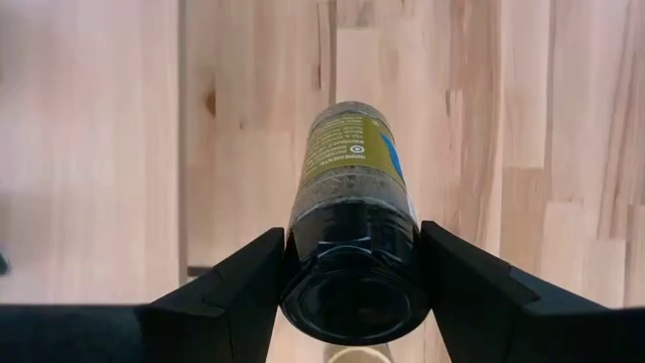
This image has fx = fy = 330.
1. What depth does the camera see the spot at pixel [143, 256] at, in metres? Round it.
I'd estimate 0.21 metres.
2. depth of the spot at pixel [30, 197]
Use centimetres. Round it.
The depth is 22 centimetres.
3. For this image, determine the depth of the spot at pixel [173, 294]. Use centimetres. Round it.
That's 6 centimetres.
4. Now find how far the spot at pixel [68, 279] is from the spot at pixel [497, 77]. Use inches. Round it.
Estimated: 16 inches.
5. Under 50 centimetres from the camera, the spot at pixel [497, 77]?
Yes
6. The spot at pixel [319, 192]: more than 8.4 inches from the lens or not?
No
